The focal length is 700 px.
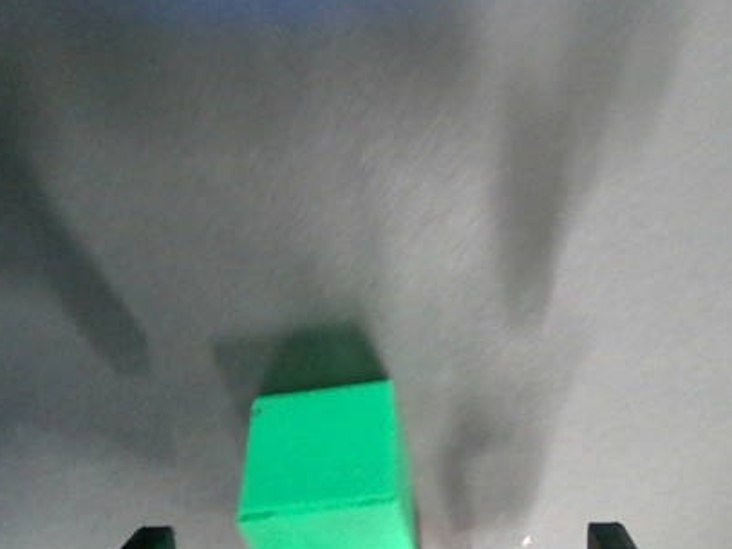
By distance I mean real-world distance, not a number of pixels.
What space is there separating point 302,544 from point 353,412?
1.21 inches

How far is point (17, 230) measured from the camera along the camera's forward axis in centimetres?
14.1

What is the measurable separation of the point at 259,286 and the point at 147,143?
3.7 centimetres

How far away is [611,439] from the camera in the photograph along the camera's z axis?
0.188m

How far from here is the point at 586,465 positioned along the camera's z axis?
0.640 ft

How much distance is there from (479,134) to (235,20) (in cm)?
4.6

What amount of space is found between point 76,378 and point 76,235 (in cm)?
4.3

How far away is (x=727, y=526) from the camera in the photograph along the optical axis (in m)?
0.220

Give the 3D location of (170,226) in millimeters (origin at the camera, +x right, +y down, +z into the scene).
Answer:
(-38, -9, 141)

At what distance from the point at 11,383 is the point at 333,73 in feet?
0.357

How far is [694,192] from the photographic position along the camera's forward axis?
136 mm

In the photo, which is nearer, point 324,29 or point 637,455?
point 324,29

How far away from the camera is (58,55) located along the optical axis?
0.119m

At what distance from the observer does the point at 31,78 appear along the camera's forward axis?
122 mm

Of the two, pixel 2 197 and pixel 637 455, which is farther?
pixel 637 455

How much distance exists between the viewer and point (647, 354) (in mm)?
166

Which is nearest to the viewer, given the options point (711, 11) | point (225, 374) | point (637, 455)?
point (711, 11)

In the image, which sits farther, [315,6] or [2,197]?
[2,197]

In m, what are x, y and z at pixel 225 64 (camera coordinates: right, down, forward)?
(-0.023, -0.035, 0.120)

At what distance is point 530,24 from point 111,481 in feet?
0.523

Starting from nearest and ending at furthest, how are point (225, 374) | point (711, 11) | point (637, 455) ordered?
point (711, 11) < point (225, 374) < point (637, 455)

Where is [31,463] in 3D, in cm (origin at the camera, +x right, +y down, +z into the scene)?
(-8.7, 5.0, 18.9)

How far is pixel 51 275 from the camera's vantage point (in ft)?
0.487
